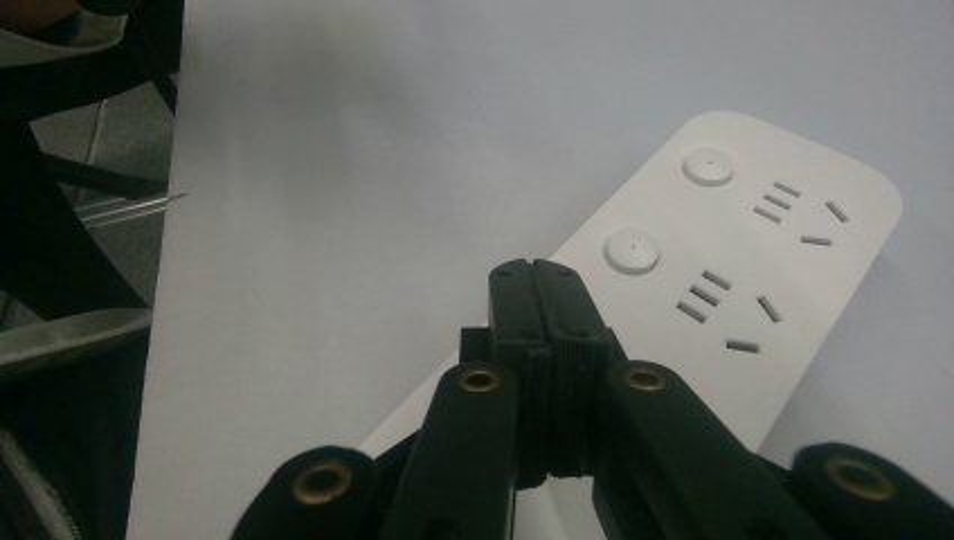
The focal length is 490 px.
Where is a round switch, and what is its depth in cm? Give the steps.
Pixel: (631, 250)
Edges: (606, 252), (658, 252)
Apparent size = 658 − 606 = 52 px
Physical size ≈ 1.4 cm
Depth = focal length × physical size / apparent size = 490 × 1.4 / 52 = 13.2 cm
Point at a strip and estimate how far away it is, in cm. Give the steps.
Pixel: (775, 257)
Edges: (637, 174), (833, 325)
Apparent size = √((833 − 637)² + (325 − 174)²) = 247 px
Physical size ≈ 6.8 cm
Depth = focal length × physical size / apparent size = 490 × 6.8 / 247 = 13.5 cm
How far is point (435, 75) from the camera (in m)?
0.249
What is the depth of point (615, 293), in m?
0.133
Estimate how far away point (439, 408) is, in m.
0.063
